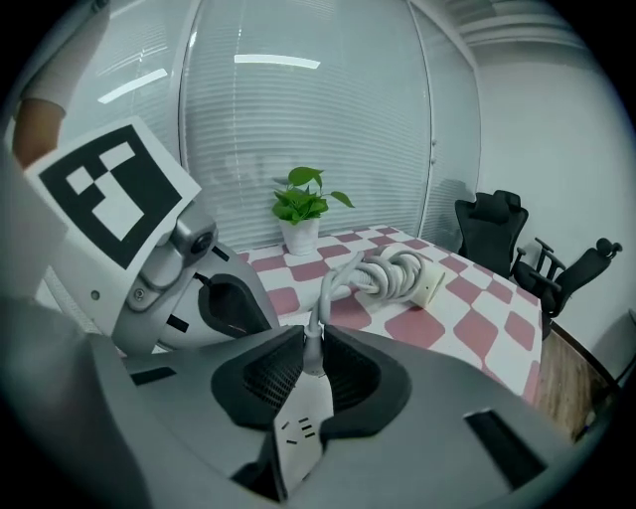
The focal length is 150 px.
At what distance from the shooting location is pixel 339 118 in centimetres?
41.2

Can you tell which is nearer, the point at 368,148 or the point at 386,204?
the point at 368,148

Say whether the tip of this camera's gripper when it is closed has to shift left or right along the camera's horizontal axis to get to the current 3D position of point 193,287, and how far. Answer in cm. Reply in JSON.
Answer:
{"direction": "left", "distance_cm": 7.7}

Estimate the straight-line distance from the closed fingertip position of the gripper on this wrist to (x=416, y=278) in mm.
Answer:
148

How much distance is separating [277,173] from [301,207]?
178 millimetres

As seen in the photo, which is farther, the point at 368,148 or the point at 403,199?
the point at 403,199

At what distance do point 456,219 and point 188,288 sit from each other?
1.643 meters

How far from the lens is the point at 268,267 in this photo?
0.335 m

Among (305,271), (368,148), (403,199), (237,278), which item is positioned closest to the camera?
(237,278)

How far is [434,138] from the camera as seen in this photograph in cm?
58.0

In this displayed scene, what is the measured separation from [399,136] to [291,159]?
0.507 m

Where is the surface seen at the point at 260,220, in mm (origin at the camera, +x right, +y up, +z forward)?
(-192, 106, 468)

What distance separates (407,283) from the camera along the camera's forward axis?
0.536ft

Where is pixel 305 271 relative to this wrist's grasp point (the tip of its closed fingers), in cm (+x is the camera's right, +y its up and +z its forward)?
(-2.3, 1.1, 21.2)

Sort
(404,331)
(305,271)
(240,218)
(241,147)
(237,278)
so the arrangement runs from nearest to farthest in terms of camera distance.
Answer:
(237,278)
(404,331)
(305,271)
(241,147)
(240,218)

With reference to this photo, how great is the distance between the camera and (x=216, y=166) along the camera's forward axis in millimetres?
346

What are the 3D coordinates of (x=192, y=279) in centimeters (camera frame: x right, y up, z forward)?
(-8.6, -1.9, 8.3)

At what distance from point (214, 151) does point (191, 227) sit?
0.438m

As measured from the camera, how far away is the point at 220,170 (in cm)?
35.6

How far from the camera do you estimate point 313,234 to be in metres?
0.371

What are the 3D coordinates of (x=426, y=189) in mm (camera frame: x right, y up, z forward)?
(609, 358, 710)

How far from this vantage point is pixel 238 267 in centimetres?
12.1

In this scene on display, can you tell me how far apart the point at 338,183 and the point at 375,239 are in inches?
9.44

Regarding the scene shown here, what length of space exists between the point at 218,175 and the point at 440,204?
1.213 meters

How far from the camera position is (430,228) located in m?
0.875

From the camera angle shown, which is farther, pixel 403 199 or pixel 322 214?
pixel 403 199

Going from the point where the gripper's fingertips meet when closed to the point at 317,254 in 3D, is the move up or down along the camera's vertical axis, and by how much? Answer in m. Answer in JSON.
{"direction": "up", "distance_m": 0.049}
